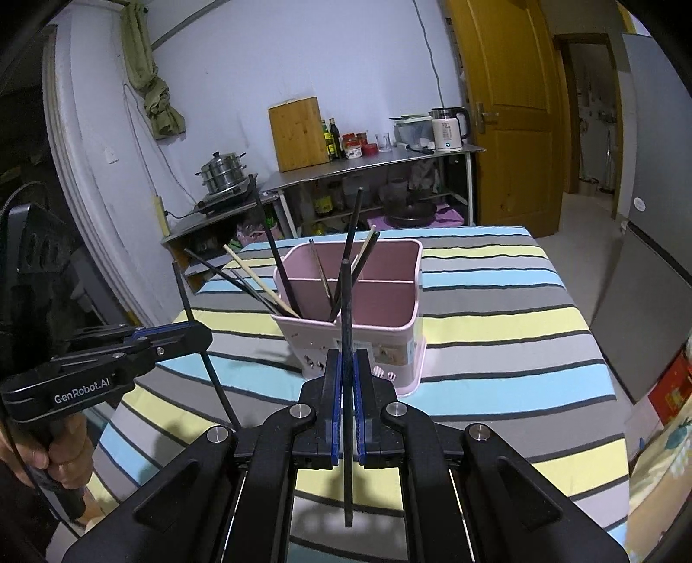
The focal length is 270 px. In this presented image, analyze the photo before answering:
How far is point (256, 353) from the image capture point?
0.370 m

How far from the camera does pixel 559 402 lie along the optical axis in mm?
193

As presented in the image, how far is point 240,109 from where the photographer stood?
4.219ft

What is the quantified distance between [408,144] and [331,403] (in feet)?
5.333

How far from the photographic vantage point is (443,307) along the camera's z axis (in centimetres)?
36.0

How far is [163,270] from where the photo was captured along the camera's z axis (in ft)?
4.027

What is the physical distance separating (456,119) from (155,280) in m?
1.770

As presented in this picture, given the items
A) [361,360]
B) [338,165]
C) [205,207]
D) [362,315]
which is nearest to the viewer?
[361,360]

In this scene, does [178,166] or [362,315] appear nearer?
[362,315]

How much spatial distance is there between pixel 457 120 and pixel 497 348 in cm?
125.9

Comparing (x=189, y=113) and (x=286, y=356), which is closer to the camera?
(x=286, y=356)

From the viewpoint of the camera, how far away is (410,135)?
1317mm

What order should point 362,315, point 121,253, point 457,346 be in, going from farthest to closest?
point 121,253 → point 457,346 → point 362,315

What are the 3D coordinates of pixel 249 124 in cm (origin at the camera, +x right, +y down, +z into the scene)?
(-59.0, -103.2, 135.3)

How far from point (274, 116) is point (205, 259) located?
0.960 metres

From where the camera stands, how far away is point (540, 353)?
0.249m

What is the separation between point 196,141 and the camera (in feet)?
4.415

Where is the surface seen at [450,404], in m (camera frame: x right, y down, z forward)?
(0.111, 0.119, 0.247)

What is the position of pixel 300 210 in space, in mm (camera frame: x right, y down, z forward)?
(-264, -487, 1554)

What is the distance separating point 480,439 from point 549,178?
2064mm

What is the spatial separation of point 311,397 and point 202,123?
1865 mm

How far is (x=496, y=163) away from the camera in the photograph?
4.145ft
